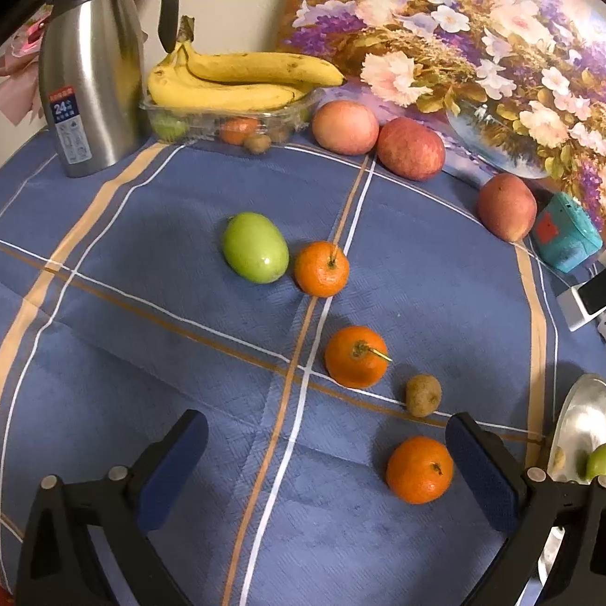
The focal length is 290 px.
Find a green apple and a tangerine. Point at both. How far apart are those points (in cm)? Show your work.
Green apple: at (255, 249), depth ≈ 16.7 cm
Tangerine: at (421, 465), depth ≈ 13.4 cm
Difference in the image plane ≈ 15.4 cm
Depth difference = 16.7 - 13.4 = 3.3 cm
Total distance = √(difference in the image plane² + depth difference²) = √(15.4² + 3.3²) = 15.7 cm
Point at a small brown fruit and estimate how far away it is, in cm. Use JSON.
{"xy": [424, 388], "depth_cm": 16.3}
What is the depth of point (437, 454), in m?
0.138
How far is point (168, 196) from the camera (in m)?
0.205
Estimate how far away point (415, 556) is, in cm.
13.4
